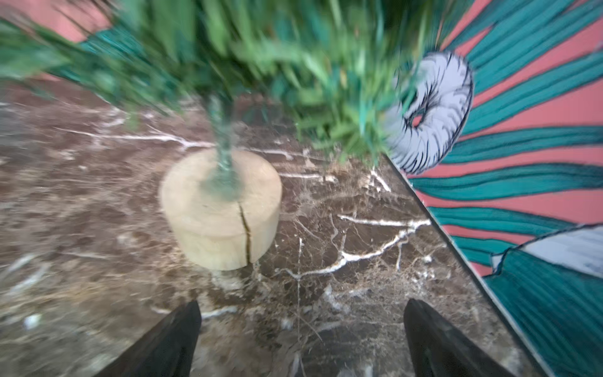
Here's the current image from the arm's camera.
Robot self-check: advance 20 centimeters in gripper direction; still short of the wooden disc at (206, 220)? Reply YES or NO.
NO.
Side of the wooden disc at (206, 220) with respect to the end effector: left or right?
Left.
